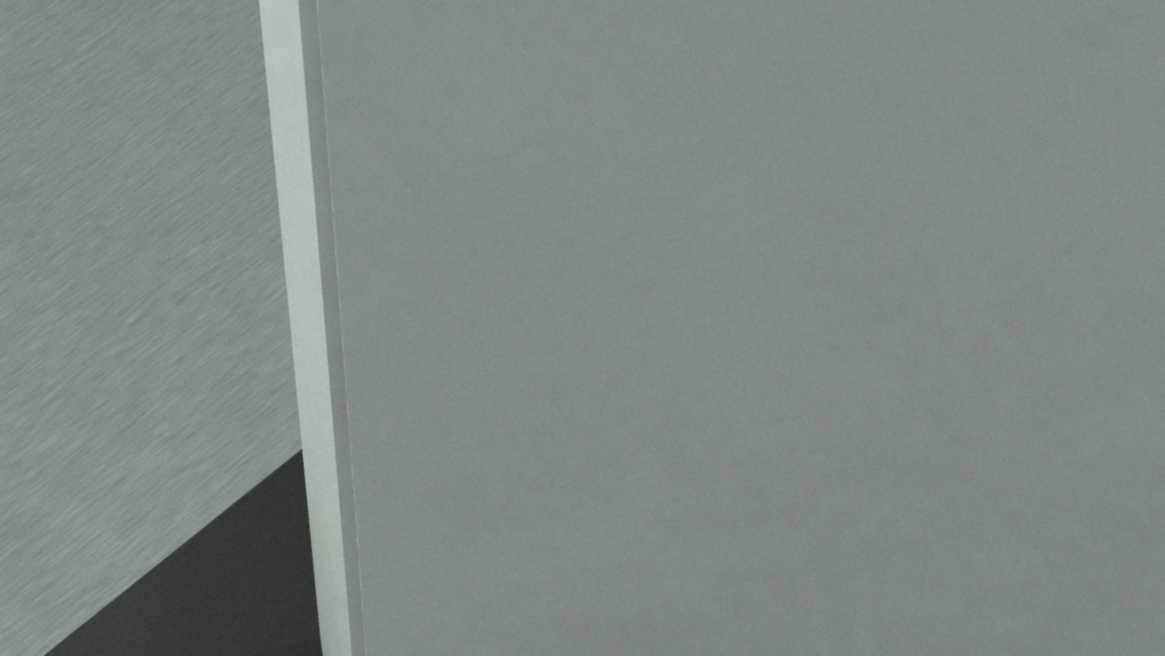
**Can you tell if the point at x=1070, y=239 is more than 100 cm away from the camera? Yes or no?**
No

**What depth would a depth sensor at the camera report for the point at x=322, y=602, in cm? Reply in plain English.**
The distance from the camera to the point at x=322, y=602 comes out to 127.8 cm.

**Checking: how far is the point at x=1070, y=239 from the point at x=770, y=296, in cm? Reply in plain English.**
The vector from the point at x=1070, y=239 to the point at x=770, y=296 has a length of 8.0 cm.

**How far away does the point at x=919, y=86 sit from the point where this was shot, in cm? Reply in plain English.**
By my estimate, the point at x=919, y=86 is 76.6 cm from the camera.

